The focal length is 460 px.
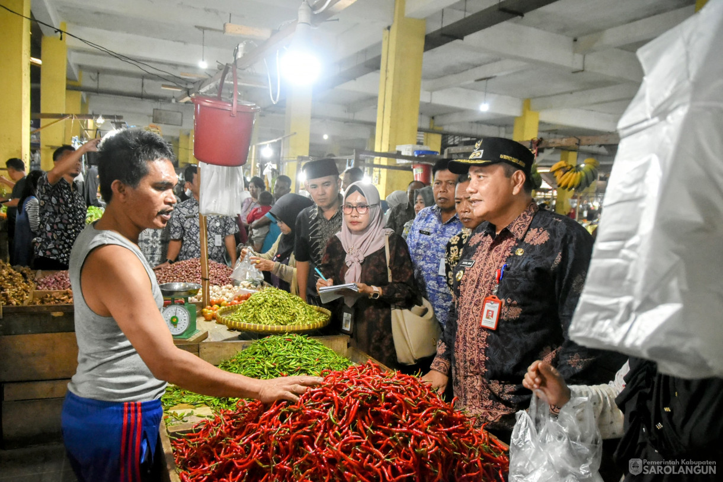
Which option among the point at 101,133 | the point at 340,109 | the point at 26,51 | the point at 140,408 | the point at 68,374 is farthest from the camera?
the point at 340,109

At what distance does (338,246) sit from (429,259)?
28.9 inches

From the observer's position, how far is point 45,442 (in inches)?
130

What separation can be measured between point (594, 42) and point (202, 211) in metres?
9.61

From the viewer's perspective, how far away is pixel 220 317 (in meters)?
3.15

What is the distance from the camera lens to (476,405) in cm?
209

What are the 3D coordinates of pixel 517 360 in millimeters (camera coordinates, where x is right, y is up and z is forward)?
(663, -508, 1958)

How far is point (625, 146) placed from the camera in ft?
2.53

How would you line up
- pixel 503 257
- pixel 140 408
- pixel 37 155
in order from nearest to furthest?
1. pixel 140 408
2. pixel 503 257
3. pixel 37 155

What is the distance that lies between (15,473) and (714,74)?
4.38m

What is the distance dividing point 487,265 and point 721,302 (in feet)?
4.93

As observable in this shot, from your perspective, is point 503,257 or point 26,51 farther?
point 26,51

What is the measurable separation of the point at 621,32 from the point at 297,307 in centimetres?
931

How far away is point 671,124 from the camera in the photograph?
693mm

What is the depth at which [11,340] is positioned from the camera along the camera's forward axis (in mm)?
2961

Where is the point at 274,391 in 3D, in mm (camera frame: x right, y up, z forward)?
(-311, -535, 1640)

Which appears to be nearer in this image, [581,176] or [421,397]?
[421,397]

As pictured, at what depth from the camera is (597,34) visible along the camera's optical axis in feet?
31.6

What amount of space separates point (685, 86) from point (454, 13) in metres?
8.85

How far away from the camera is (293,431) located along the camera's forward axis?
1529 millimetres

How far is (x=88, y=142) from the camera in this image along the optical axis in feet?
13.2

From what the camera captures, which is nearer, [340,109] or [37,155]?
[37,155]

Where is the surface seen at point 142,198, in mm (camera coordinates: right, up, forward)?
(-792, 154, 1668)
